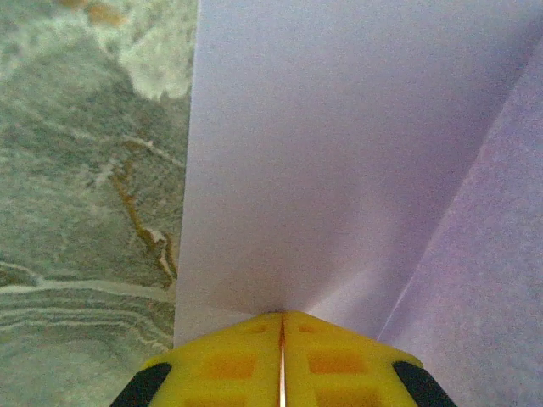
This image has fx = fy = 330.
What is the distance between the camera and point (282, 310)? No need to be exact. 0.08 m or so.
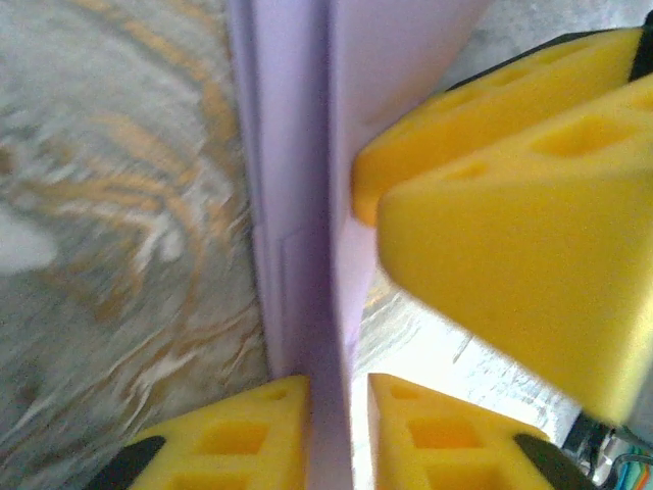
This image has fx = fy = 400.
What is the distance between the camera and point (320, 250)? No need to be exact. 0.09 m or so.
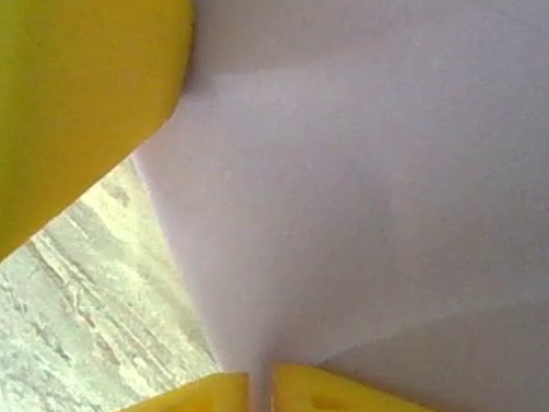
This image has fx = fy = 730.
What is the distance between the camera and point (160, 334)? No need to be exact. 0.11 m or so.
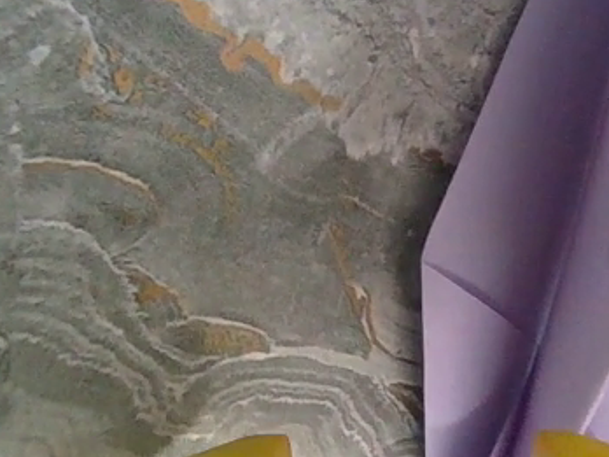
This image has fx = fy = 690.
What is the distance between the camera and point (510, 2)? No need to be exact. 0.11 m or so.
